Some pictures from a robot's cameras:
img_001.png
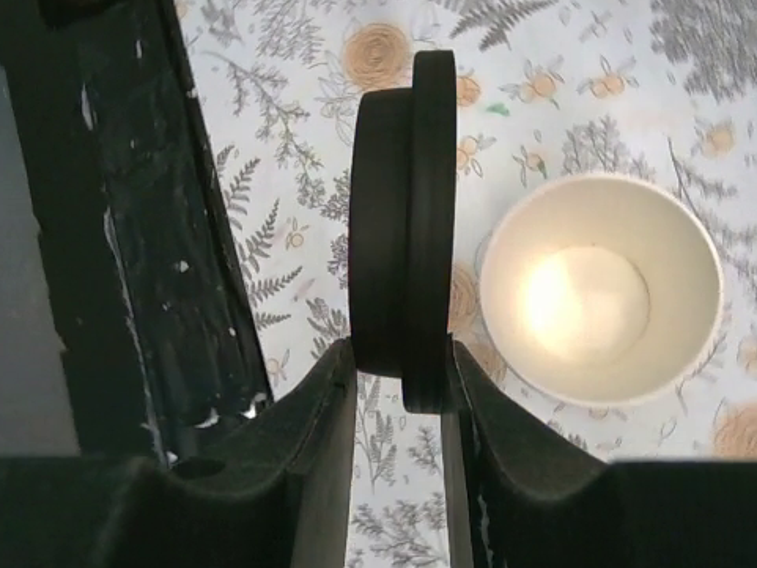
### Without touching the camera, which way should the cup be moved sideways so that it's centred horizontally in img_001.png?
left

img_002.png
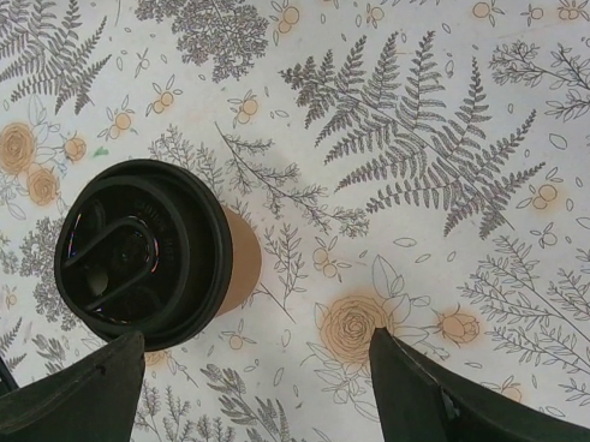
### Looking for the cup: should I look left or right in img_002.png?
left

